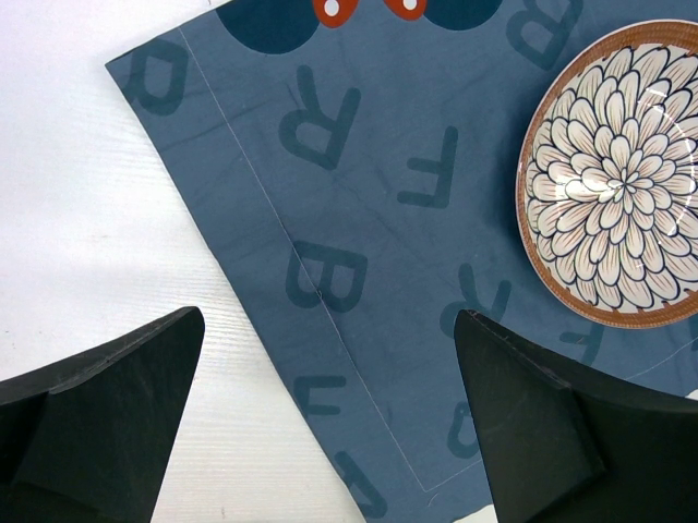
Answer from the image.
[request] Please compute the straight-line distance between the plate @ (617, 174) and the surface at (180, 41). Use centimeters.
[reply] 31.3 cm
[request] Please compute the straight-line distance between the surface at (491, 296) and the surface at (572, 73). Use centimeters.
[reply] 15.7 cm
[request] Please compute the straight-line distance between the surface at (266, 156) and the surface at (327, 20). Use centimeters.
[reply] 9.5 cm
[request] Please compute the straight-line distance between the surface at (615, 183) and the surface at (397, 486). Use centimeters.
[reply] 28.2 cm
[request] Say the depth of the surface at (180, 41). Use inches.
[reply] 10.2 in
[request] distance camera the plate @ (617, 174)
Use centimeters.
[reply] 30.9 cm
